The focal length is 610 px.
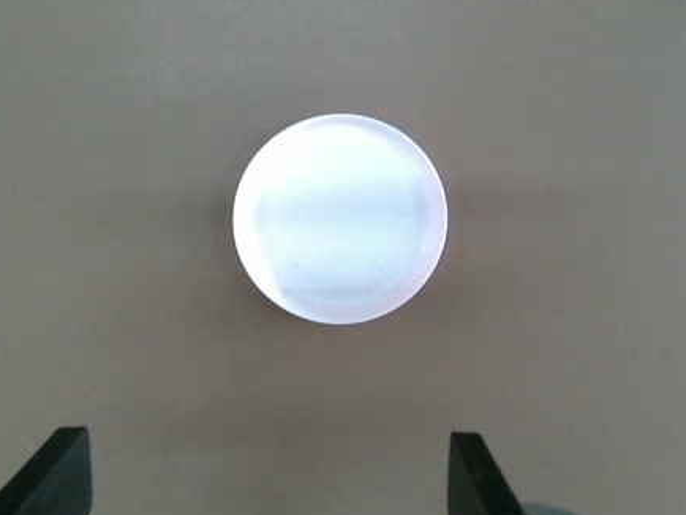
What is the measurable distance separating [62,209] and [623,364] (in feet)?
1.768

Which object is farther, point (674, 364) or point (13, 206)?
point (674, 364)

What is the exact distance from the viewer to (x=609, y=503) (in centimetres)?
63.1

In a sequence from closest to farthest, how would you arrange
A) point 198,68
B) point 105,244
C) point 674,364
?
point 198,68 < point 105,244 < point 674,364

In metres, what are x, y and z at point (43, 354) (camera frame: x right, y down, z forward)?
(-0.283, 0.092, 0.568)

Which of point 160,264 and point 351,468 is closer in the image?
point 160,264

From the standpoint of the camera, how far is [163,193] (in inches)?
21.01

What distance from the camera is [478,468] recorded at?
0.130 m

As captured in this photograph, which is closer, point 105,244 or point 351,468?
point 105,244

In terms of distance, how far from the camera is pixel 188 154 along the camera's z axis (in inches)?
20.70

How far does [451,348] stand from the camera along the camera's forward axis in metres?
0.583

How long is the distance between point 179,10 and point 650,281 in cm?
48.4

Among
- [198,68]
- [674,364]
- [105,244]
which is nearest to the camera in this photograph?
[198,68]

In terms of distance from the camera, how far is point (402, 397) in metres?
0.594

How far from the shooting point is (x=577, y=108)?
53.1 centimetres

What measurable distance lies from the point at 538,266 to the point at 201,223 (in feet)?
1.009

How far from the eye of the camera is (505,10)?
50.7 cm

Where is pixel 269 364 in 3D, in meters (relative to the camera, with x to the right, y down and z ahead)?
(-0.070, 0.100, 0.580)

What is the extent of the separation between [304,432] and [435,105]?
33.1cm

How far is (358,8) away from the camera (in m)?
0.501

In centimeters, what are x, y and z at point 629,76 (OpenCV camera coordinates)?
(24.6, -15.6, 52.6)

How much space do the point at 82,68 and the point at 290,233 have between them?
0.744 ft

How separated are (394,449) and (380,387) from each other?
2.64 inches
